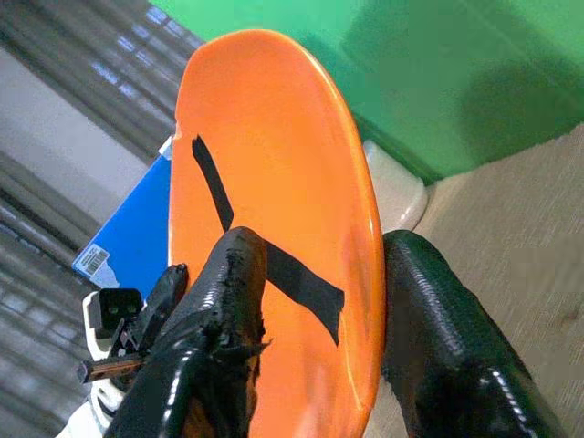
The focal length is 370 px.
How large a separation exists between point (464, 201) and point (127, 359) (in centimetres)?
32.2

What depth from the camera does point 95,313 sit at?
1.077 feet

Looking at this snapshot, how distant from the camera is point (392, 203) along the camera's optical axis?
0.406 metres

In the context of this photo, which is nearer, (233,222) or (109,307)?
(233,222)

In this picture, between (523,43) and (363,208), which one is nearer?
(363,208)

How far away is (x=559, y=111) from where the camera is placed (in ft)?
0.865

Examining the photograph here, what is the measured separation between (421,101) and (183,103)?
0.703ft

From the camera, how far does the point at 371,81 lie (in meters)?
0.355

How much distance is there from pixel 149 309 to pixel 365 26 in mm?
287

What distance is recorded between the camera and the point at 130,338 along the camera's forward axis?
28.3 centimetres

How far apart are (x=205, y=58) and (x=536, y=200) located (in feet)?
0.801

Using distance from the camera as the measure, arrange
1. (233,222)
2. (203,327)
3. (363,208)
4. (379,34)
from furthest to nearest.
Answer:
1. (379,34)
2. (233,222)
3. (363,208)
4. (203,327)

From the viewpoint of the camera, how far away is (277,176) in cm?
15.9

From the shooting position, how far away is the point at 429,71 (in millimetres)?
303

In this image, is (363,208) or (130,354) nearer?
(363,208)

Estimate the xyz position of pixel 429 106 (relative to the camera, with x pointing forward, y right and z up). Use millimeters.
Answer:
(334, 125, 99)

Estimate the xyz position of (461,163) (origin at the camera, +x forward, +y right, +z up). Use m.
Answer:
(0.371, 0.171, 0.052)

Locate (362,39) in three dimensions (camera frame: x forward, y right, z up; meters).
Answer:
(0.320, 0.062, 0.153)

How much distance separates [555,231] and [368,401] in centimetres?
21.8

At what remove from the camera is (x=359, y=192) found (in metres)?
0.083

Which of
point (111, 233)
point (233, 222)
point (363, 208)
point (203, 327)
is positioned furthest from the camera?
point (111, 233)

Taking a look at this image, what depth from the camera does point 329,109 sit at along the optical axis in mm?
93

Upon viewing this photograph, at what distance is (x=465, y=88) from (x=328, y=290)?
245 millimetres
